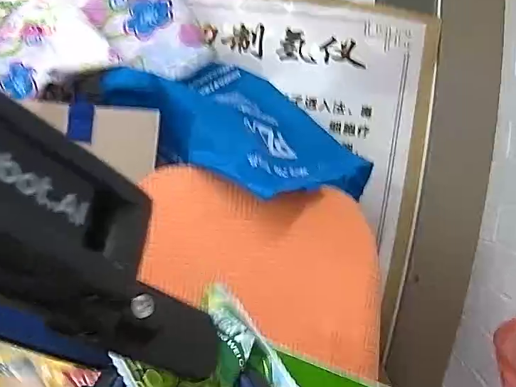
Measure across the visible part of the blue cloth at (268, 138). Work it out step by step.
Real size ≈ 42.2 cm
Endpoints: (99, 82), (370, 173)
Size in pixels = √((370 − 99)² + (173 − 82)²) = 286 px
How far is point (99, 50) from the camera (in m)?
0.767
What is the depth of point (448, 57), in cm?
83.2
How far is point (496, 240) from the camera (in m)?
0.804
